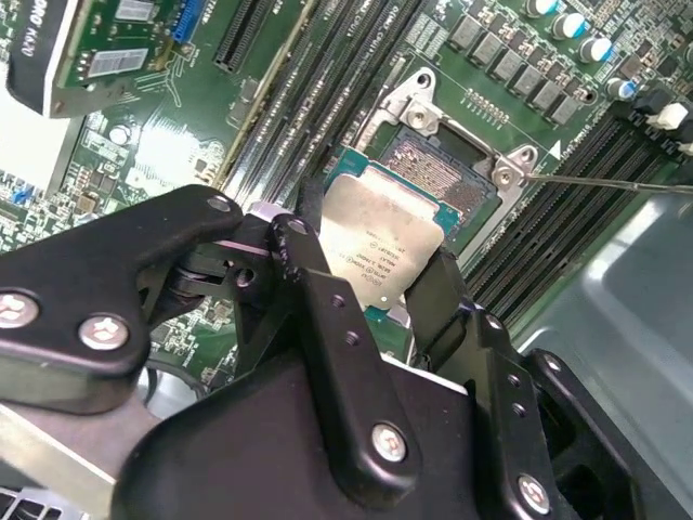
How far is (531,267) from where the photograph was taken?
0.684 ft

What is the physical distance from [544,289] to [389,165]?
4.11 inches

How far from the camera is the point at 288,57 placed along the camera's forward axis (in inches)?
6.44

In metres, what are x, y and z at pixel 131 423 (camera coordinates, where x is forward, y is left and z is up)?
(0.061, 0.031, -0.024)

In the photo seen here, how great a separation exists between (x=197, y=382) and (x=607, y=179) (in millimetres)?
220

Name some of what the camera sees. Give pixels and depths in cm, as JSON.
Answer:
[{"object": "cpu", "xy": [381, 244], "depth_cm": 14.4}]

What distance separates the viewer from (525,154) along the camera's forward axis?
186 mm

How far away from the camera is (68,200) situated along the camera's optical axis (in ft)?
0.61

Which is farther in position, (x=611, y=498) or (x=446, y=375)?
(x=446, y=375)

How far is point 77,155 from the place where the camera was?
0.18 m

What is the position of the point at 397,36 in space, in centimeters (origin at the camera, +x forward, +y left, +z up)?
(16.2, -2.0, 8.4)

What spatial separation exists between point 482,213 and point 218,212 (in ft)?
0.44

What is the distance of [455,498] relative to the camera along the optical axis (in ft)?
0.22

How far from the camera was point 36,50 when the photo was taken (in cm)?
9.8

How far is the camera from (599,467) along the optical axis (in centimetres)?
9.0

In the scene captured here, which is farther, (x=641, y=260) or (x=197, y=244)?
(x=641, y=260)

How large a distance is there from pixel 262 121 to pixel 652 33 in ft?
0.52

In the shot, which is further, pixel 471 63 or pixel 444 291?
pixel 471 63
